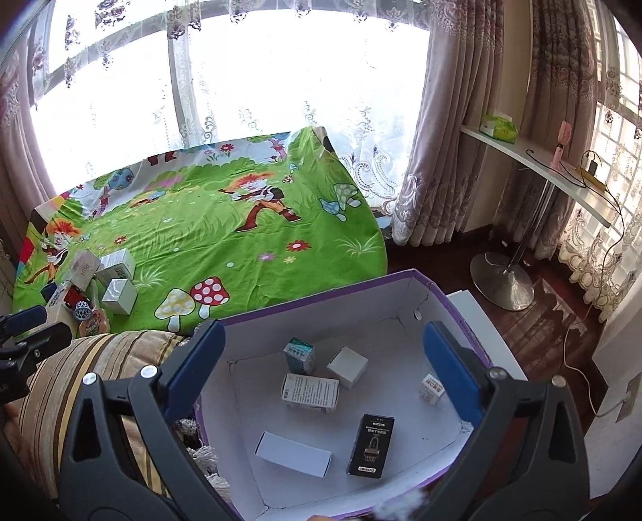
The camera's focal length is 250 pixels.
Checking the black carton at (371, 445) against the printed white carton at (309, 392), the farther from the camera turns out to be the printed white carton.
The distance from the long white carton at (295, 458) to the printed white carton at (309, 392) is 90mm.
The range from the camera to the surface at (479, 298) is 1026mm.
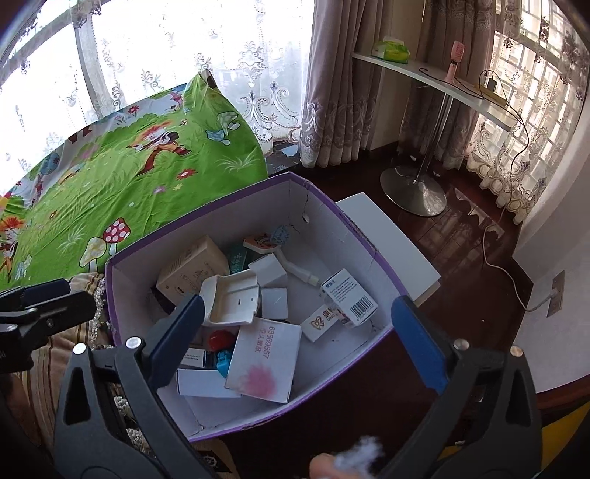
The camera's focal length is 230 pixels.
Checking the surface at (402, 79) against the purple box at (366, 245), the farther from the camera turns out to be the surface at (402, 79).
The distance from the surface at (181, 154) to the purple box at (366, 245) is 366mm.
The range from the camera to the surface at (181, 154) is 377mm.
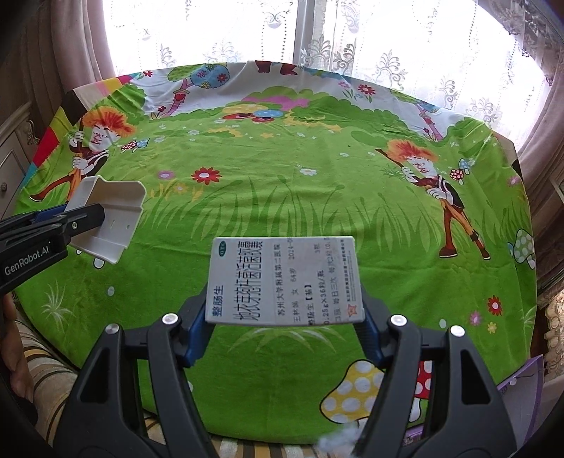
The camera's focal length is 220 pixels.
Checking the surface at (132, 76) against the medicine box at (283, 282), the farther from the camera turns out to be the surface at (132, 76).
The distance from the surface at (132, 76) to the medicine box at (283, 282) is 600mm.
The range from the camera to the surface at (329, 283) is 85mm.
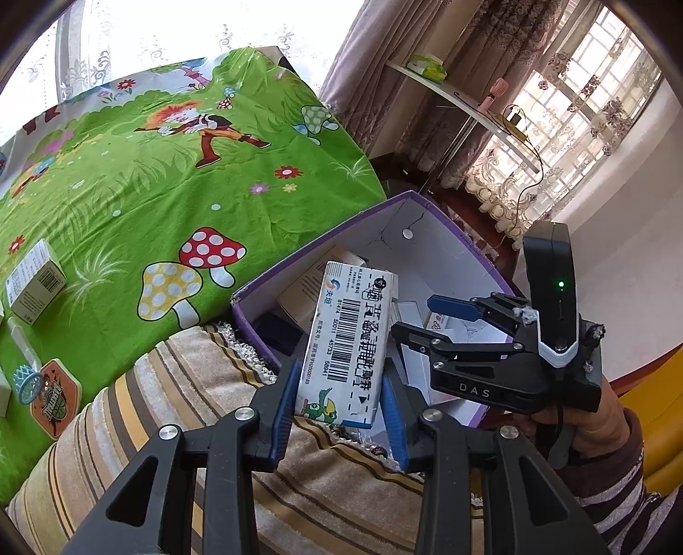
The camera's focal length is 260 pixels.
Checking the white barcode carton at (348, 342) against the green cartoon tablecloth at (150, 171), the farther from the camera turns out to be the green cartoon tablecloth.
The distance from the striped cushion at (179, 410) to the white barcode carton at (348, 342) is 96mm.
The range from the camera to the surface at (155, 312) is 178mm.
